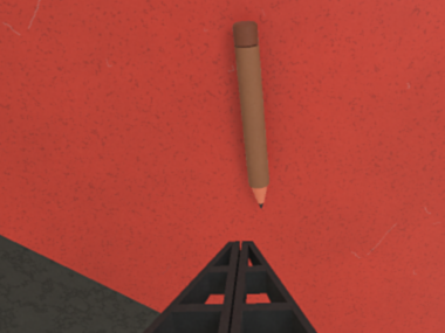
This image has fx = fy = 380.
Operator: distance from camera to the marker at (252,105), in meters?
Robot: 0.182m
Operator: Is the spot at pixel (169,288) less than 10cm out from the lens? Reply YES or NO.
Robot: NO
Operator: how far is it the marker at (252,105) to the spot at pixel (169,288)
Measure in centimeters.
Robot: 14.6cm
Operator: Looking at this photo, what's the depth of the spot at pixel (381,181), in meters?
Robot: 0.212m
